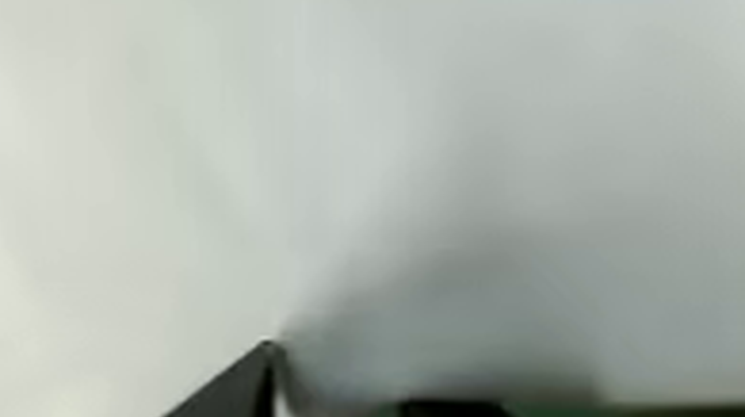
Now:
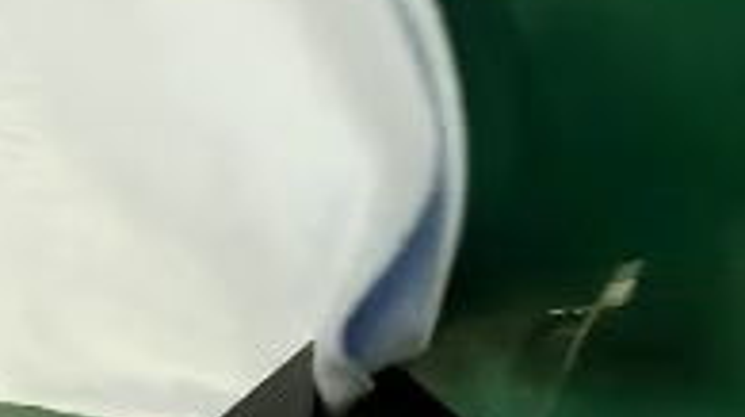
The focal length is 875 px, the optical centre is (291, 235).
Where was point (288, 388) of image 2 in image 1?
on the gripper
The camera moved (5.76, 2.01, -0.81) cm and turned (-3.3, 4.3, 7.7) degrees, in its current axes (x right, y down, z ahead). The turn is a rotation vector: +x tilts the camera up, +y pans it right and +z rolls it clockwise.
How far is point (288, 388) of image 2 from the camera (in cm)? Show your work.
In image 1: it moves with the camera, so can't triangulate
Depth by eye ≈ 14.2 cm
